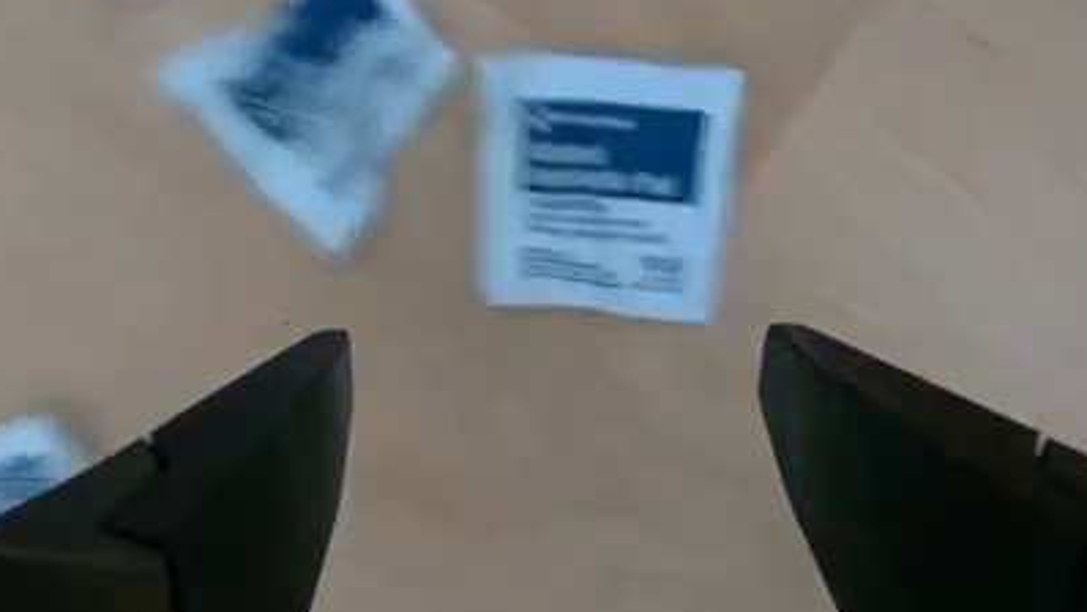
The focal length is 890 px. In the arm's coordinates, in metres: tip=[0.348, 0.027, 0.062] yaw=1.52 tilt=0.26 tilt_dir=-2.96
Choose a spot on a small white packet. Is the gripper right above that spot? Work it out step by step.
Small white packet: at (607, 154)
Where the gripper would land: (542, 272)
Gap right in the picture ≈ 0.012 m
Gap up in the picture ≈ 0.024 m
Picture right, in the arm's axes = (cos(yaw), sin(yaw)) = (cos(1.52), sin(1.52)) = (0.051, 0.999)
Picture up, in the arm's axes = (-sin(yaw), cos(yaw)) = (-0.999, 0.051)
Move = gap right · picture right + gap up · picture up = 0.012 · (0.051, 0.999) + 0.024 · (-0.999, 0.051) = (-0.023, 0.013) m
Goal = tip + move = (0.348, 0.027) + (-0.023, 0.013) = (0.325, 0.040) m
Length of the move = √((-0.023)² + 0.013²) = 0.026 m
Lined up (within 0.02 m)? 0.026 ≥ 0.02, so no
